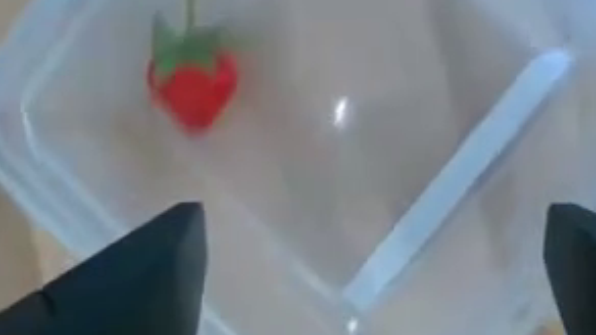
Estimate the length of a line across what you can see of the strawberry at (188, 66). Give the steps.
Physical size ≈ 4.8 cm
Opposite edges: (156, 16), (219, 114)
Size in the image = √((219 − 156)² + (114 − 16)²) = 117 px
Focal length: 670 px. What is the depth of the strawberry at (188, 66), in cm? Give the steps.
Distance = focal length × physical size ÷ size in the image = 670 × 4.8 ÷ 117 = 27.5 cm
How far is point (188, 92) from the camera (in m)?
0.253
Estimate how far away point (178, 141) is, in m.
0.262
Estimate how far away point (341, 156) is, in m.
0.253
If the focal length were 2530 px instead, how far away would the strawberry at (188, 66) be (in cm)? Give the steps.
Distance = focal length × physical size ÷ size in the image = 2530 × 4.8 ÷ 117 = 103.8 cm
